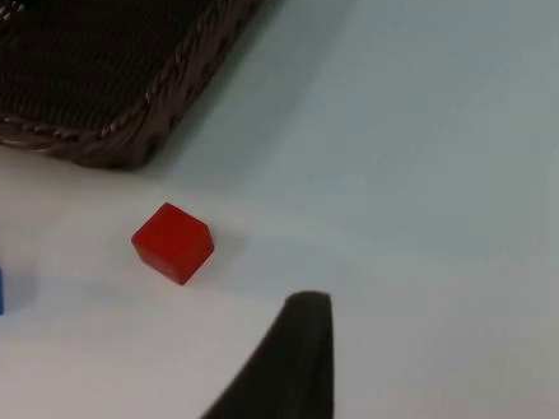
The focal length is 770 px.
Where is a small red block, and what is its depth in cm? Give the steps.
Location: (172, 241)
Endpoints: (150, 218), (199, 267)
Size in the image = sqrt((199 - 150)^2 + (267 - 218)^2) = 69 px
Actual size: about 3.8 cm
Depth = focal length * actual size / size in the image = 770 * 3.8 / 69 = 42.4 cm
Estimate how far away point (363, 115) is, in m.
0.51
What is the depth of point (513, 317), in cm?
41.1
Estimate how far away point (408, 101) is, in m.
0.51
